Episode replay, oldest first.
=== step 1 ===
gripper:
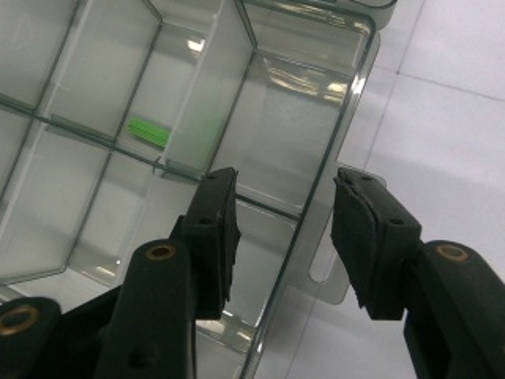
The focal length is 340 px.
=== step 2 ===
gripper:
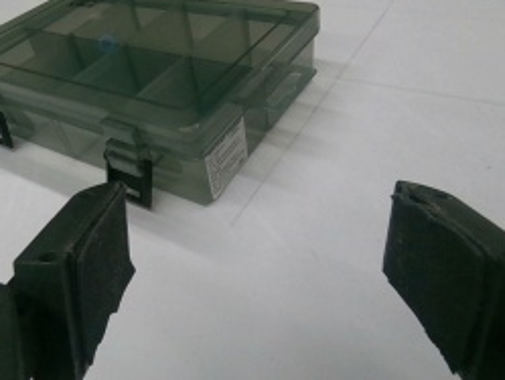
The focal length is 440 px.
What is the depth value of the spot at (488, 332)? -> It's 7.4cm away.
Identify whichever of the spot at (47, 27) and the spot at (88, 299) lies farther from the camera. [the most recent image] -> The more distant is the spot at (47, 27).
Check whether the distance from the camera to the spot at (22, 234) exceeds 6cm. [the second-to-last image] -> Yep.
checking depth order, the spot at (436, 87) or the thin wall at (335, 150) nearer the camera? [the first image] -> The thin wall at (335, 150), I think.
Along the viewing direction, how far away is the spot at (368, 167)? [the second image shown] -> It's roughly 22.6cm from the lens.
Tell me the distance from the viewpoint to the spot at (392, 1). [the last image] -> Somewhere near 36.0cm.
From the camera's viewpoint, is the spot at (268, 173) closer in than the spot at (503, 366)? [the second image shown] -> Nope.
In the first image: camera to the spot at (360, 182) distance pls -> 8.8cm.
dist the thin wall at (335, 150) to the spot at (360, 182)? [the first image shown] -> Estimated: 1.0cm.
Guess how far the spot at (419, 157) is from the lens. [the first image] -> The spot at (419, 157) sits about 13.4cm away.
